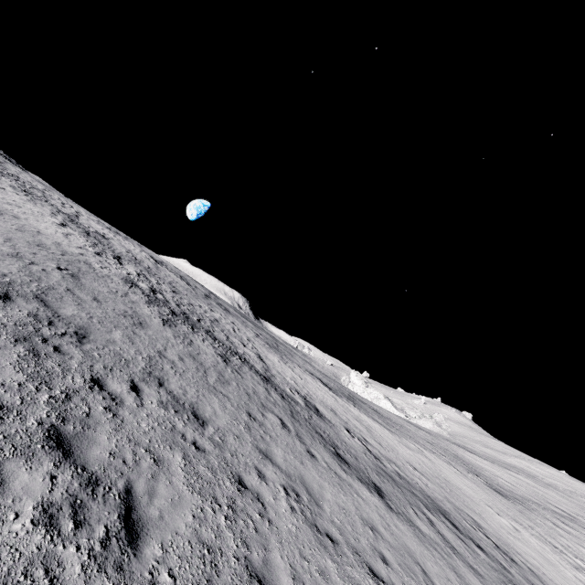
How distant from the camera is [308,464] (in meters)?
10.5

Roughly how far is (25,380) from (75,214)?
37866 millimetres

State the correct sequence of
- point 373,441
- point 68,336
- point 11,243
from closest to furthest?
1. point 68,336
2. point 11,243
3. point 373,441

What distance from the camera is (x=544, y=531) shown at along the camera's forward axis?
24250mm

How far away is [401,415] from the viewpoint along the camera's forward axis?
6406 cm

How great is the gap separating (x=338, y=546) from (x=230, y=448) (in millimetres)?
3617

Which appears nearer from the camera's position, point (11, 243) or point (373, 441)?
point (11, 243)

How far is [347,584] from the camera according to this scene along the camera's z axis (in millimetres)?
6328

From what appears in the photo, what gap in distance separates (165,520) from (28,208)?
2383 centimetres

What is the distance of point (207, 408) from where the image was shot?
31.2 feet

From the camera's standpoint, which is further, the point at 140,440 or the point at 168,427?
the point at 168,427

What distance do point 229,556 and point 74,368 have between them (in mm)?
5239

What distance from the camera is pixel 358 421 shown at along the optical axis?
79.8 ft

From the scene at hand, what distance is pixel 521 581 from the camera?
43.1 feet

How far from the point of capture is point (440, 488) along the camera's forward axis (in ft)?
64.1

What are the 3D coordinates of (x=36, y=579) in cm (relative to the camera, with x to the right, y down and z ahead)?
(-282, 315, 322)

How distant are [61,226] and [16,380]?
69.2 feet

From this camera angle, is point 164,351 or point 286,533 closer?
point 286,533

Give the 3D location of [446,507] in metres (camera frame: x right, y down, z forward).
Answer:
(8.68, 12.13, 16.48)

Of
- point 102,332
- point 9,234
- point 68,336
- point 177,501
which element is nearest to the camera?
point 177,501

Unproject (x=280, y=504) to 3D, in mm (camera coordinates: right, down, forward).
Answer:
(-310, 5321, 7355)

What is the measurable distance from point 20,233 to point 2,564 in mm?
14963

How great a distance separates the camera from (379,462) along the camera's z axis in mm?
16641
